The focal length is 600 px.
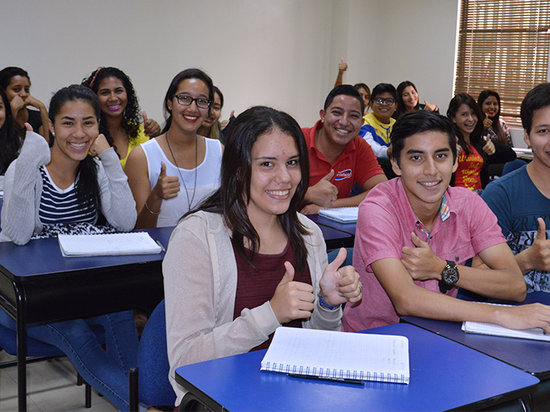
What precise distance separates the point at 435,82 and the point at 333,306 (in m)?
7.06

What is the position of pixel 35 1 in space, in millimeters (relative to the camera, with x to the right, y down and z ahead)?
(-2204, -1887, 5544)

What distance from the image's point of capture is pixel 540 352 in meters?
1.30

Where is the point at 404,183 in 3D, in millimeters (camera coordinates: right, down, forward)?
(399, -70, 1835)

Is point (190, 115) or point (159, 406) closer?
point (159, 406)

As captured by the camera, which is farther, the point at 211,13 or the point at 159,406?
the point at 211,13

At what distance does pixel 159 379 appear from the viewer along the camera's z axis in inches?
56.9

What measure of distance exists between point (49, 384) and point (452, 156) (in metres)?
1.98

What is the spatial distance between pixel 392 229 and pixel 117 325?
99 centimetres

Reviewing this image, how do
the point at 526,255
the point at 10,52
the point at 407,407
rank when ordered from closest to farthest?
the point at 407,407 < the point at 526,255 < the point at 10,52

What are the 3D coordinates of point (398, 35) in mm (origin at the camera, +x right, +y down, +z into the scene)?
(1709, -2376, 8273)

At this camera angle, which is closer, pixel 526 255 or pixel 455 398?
pixel 455 398

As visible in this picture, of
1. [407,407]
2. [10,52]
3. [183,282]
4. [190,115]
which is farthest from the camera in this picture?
[10,52]

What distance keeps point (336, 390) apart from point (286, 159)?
628mm

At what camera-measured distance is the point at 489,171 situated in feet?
16.6

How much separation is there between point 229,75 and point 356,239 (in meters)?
5.65

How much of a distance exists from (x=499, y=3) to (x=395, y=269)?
6.88 m

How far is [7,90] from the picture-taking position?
447 centimetres

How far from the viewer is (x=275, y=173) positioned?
4.90ft

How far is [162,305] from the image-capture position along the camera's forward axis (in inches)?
57.5

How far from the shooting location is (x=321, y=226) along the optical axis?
264cm

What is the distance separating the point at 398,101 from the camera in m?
6.21

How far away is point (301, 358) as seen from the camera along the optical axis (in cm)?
116
